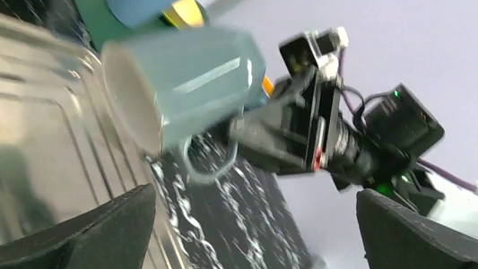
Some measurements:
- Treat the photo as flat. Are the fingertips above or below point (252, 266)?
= above
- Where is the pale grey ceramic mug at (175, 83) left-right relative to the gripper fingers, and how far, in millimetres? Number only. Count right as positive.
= -52
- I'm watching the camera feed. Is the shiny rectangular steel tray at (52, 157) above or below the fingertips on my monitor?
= above
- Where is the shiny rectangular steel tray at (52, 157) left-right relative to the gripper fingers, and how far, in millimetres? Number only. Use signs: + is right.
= -195
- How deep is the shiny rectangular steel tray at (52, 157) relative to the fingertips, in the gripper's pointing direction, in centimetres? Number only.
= 12.6
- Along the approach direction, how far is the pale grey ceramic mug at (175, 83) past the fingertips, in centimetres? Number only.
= 9.4
